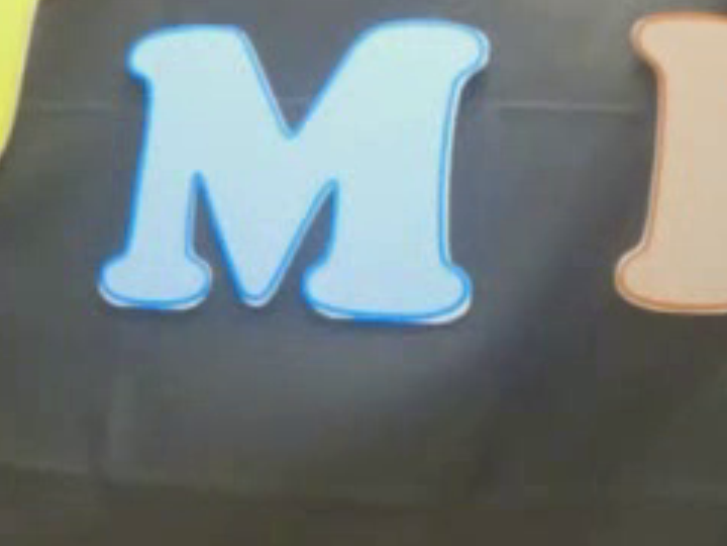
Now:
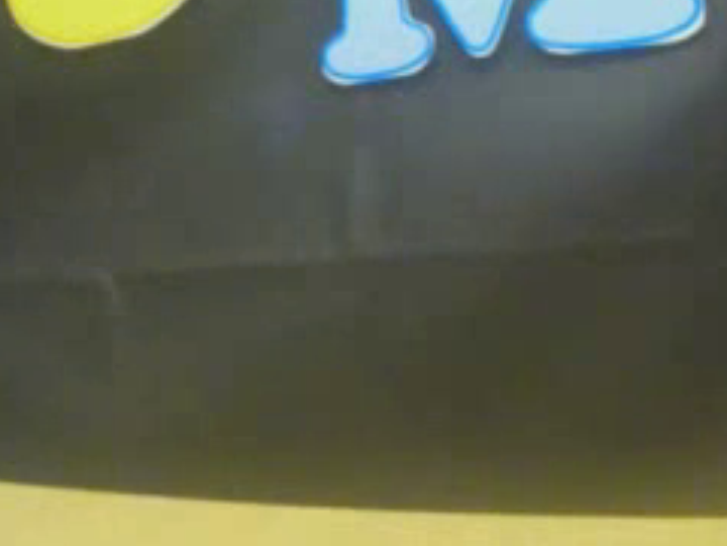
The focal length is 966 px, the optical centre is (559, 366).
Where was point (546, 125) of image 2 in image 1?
[304, 382]
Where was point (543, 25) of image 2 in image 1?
[318, 286]
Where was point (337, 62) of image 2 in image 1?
[114, 282]
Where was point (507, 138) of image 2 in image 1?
[265, 387]
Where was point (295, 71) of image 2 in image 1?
[71, 281]
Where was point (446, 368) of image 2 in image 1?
out of view
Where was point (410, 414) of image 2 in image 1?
out of view
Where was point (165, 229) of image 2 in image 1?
out of view
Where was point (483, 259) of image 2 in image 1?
[223, 495]
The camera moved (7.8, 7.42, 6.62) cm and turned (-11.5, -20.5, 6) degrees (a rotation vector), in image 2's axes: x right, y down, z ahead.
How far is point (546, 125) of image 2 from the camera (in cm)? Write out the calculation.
In image 1: (304, 382)
Lens distortion: too large to triangulate
Depth ≈ 76.4 cm
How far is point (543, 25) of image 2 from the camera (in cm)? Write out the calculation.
In image 1: (318, 286)
Lens distortion: too large to triangulate
Depth ≈ 74.3 cm
